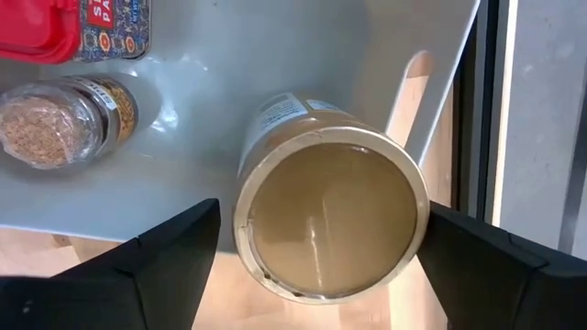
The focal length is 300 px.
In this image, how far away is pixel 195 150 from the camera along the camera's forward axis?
0.186m

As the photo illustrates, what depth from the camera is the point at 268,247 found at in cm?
8.8

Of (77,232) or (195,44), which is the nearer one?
(77,232)

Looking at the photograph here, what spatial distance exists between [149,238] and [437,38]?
0.123 metres

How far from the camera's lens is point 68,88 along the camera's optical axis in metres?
0.124

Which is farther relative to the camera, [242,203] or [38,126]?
[38,126]

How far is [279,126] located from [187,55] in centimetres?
10.6

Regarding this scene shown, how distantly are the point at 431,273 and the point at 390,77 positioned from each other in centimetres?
13.3

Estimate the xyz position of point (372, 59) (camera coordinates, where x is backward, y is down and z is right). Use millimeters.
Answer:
(-184, -64, 50)

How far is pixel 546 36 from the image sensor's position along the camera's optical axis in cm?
20.3

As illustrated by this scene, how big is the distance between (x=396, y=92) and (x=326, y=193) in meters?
0.133

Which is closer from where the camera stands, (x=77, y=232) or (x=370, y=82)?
(x=77, y=232)

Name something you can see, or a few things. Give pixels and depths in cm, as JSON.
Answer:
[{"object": "small spice jar", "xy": [55, 124], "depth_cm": 11.7}]

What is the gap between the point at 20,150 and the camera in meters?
0.119

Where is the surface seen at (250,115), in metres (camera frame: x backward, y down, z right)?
(-0.186, -0.030, -0.025)

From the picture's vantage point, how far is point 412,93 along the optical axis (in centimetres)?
19.6

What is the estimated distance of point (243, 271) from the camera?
22.5cm

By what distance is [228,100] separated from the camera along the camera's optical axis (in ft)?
0.597
